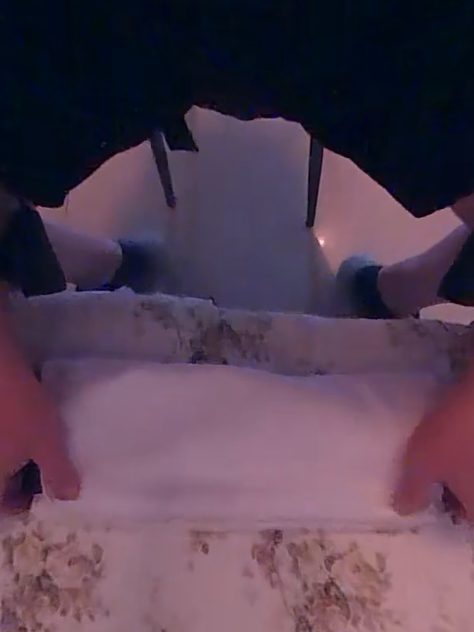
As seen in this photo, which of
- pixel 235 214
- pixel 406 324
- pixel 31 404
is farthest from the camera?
pixel 235 214

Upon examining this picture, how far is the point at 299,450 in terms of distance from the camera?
0.46 m

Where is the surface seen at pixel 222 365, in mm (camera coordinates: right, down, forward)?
(-15, 52, 515)

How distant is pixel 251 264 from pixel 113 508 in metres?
0.54

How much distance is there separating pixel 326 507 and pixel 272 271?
0.52 metres

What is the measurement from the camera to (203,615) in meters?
0.46

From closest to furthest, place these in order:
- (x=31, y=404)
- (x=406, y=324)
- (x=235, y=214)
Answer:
(x=31, y=404) < (x=406, y=324) < (x=235, y=214)

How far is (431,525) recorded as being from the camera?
46.4 centimetres

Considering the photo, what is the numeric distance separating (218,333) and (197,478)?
156 millimetres

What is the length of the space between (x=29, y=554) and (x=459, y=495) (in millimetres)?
412

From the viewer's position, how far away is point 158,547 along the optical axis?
0.47m

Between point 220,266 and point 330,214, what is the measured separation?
8.54 inches

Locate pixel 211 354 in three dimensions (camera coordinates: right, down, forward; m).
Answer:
(-0.026, 0.042, 0.523)

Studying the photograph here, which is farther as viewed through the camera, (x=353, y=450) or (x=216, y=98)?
(x=216, y=98)

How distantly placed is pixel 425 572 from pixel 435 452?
0.14 meters

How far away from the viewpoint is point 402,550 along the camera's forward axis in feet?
1.51

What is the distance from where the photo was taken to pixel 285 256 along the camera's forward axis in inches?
35.34

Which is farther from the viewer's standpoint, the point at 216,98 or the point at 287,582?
the point at 216,98

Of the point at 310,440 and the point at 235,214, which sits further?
the point at 235,214

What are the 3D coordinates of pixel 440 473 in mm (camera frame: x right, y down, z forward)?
(181, 140, 418)

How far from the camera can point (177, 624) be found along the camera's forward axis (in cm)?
45.9

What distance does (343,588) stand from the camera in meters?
0.46

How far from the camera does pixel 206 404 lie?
1.626 feet
